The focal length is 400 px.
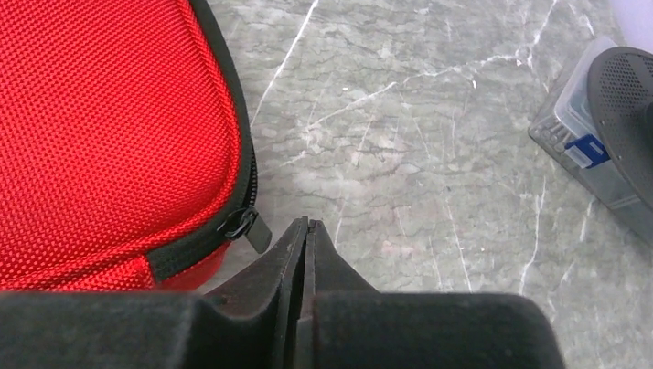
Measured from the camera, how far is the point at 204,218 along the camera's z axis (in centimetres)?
13.0

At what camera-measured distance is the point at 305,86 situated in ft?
0.930

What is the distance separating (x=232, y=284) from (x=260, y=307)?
0.064 feet

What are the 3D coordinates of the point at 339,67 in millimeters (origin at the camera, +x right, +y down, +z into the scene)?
(10, -90, 302)

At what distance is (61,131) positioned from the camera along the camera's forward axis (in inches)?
4.65

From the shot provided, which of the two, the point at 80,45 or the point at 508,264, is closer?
the point at 80,45

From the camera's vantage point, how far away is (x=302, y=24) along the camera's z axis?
306mm

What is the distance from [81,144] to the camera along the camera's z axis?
120 mm

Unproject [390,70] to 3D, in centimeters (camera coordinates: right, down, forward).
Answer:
(5.1, -9.2, 31.9)

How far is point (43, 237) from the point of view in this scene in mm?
110

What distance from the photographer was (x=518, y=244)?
0.969ft

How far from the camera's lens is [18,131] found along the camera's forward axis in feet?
0.373

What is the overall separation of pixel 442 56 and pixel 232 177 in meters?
0.274

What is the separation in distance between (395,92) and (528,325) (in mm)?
295

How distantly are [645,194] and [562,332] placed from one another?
12.0 cm

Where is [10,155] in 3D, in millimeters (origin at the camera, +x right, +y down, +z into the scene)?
(-90, -8, 111)

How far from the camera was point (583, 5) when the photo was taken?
18.92 inches

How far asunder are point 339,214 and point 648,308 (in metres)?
0.270

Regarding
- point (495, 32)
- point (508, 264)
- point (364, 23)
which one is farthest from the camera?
point (495, 32)

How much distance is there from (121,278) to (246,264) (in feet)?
0.347

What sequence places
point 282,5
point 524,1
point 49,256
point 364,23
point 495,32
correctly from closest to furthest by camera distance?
1. point 49,256
2. point 282,5
3. point 364,23
4. point 495,32
5. point 524,1

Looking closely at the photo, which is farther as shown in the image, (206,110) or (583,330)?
(583,330)
